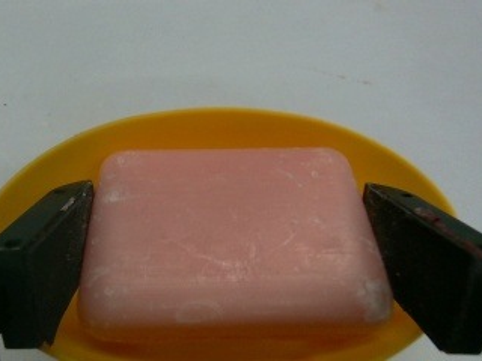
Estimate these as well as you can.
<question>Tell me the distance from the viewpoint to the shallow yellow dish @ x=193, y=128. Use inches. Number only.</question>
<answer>4</answer>
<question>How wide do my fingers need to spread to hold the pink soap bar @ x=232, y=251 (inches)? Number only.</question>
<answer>2</answer>
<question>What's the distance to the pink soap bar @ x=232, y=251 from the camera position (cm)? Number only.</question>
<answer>7</answer>
